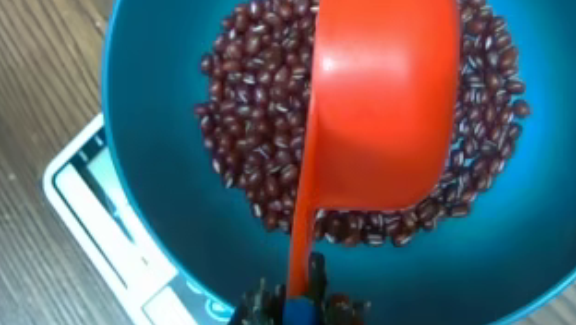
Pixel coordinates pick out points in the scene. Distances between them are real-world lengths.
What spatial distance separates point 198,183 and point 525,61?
131 millimetres

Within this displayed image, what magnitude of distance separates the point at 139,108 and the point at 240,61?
0.05 metres

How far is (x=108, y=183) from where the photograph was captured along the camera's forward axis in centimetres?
28.0

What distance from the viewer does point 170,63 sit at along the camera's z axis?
22.2cm

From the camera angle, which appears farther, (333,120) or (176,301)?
(176,301)

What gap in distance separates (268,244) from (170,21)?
0.09 metres

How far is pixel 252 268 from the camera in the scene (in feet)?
0.68

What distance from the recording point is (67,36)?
309 millimetres

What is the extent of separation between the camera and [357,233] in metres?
0.23

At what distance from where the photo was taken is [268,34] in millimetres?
230

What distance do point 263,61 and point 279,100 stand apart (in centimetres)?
1.7

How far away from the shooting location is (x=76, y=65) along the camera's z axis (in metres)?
0.31

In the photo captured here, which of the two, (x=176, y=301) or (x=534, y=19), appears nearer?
(x=534, y=19)

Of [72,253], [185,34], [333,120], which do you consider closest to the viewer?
[333,120]

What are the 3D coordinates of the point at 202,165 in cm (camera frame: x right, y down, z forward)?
(-3.2, 0.1, 22.9)

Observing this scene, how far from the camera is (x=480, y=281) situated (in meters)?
0.19

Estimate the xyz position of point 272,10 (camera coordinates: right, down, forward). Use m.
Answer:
(-0.006, -0.060, 0.233)

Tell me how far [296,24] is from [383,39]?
0.12 meters

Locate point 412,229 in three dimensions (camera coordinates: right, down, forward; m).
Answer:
(0.046, 0.025, 0.224)

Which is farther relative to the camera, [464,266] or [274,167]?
[274,167]

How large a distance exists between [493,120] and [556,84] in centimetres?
2.6

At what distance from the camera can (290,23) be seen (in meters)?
0.23

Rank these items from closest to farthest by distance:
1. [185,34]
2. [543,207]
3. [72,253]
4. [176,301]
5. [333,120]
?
[333,120] → [543,207] → [185,34] → [176,301] → [72,253]
